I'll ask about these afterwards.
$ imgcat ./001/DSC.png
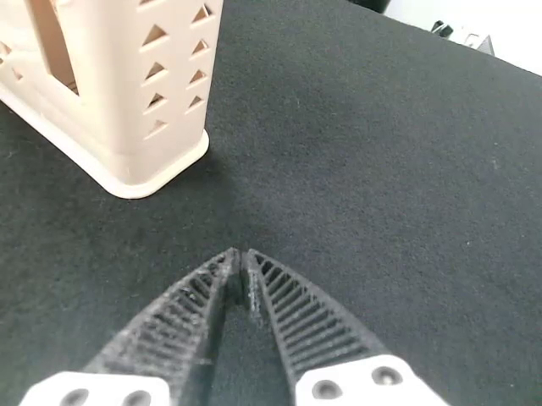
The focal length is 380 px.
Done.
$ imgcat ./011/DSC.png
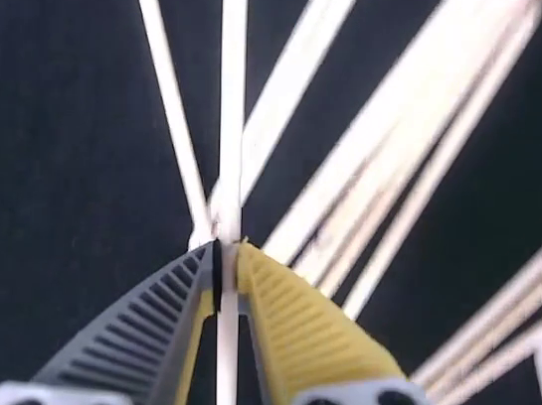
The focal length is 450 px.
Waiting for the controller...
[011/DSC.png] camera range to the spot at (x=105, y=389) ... 7.9 cm
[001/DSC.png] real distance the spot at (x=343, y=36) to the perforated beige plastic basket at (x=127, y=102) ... 21.4 cm
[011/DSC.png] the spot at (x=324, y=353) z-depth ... 9.1 cm
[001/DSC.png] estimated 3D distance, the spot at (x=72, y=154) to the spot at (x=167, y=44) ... 8.1 cm
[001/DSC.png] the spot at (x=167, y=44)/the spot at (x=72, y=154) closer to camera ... The spot at (x=167, y=44)
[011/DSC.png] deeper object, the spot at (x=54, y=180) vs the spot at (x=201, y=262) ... The spot at (x=54, y=180)
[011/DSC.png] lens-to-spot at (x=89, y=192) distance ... 17.4 cm
